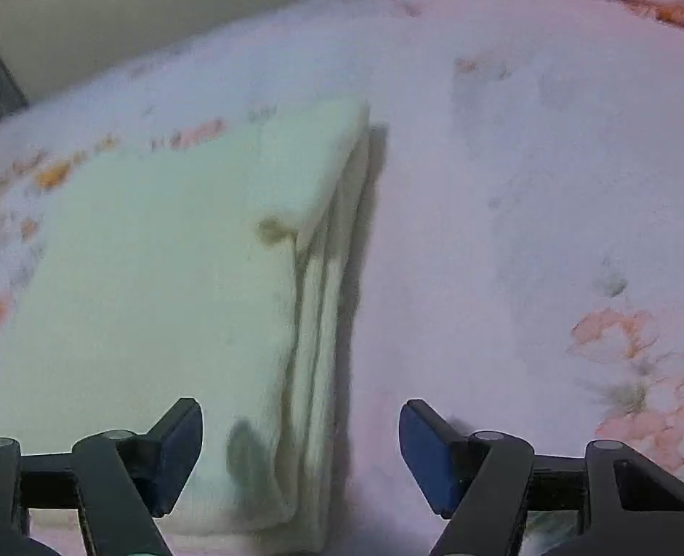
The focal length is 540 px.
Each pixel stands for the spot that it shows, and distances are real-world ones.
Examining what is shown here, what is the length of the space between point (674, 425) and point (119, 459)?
0.158 m

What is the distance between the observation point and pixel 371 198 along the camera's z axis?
0.286m

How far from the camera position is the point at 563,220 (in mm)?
234

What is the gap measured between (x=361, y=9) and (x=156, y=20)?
1.217 meters

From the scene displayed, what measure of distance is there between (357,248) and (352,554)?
0.148 m

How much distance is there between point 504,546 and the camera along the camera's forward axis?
0.062 meters

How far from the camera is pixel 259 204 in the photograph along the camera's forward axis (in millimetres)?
244

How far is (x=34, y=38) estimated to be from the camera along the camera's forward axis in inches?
63.06

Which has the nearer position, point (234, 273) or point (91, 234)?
point (234, 273)

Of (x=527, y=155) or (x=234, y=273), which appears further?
(x=527, y=155)

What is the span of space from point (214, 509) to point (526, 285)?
0.145 meters

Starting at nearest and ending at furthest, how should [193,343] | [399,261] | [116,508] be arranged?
1. [116,508]
2. [193,343]
3. [399,261]

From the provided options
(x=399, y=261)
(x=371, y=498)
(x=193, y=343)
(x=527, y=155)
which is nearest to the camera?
(x=371, y=498)

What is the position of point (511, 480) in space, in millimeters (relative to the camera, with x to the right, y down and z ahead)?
(27, 32, 80)

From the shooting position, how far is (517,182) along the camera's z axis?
264 millimetres

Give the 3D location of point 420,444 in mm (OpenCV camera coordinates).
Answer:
(17, 35, 112)

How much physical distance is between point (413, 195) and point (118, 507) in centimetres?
23.4

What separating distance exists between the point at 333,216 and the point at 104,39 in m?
1.764

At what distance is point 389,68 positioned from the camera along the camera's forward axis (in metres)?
0.433

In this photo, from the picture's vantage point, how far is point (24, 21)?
156.2 cm

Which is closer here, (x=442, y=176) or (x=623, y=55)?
(x=442, y=176)

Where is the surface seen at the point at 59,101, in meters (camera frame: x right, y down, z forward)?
(-0.534, -0.341, 0.900)

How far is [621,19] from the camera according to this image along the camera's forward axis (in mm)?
370
